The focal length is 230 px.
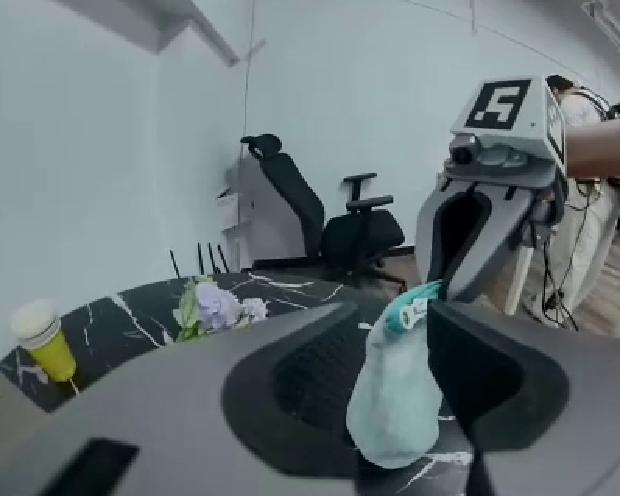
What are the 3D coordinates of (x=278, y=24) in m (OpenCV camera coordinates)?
(-0.328, -1.407, 1.159)

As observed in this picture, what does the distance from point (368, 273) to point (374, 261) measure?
10.68 inches

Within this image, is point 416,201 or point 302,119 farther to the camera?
point 416,201

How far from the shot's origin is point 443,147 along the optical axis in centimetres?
155.2

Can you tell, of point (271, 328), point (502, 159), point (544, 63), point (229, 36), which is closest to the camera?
point (271, 328)

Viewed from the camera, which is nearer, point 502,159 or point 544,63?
point 502,159

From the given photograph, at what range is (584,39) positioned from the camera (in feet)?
2.564

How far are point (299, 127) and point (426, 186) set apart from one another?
110.5 centimetres

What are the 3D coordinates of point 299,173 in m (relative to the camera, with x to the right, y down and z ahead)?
(-0.082, -0.487, 1.559)

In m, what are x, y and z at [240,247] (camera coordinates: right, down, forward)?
(-0.458, 0.002, 1.638)

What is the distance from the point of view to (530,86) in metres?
0.094

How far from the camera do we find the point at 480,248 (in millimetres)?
128

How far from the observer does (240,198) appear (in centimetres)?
146.5

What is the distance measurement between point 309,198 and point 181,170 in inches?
28.96

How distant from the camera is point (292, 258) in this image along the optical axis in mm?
1909

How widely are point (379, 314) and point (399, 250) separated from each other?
1676mm

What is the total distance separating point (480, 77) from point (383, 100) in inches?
38.09

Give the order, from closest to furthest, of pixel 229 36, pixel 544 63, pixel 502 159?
pixel 502 159 → pixel 229 36 → pixel 544 63

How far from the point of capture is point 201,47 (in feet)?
2.674

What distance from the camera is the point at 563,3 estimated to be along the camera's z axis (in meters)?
0.645

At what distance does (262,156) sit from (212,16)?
0.695m

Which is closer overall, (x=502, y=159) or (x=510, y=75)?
(x=502, y=159)

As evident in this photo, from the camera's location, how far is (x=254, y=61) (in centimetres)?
127.5
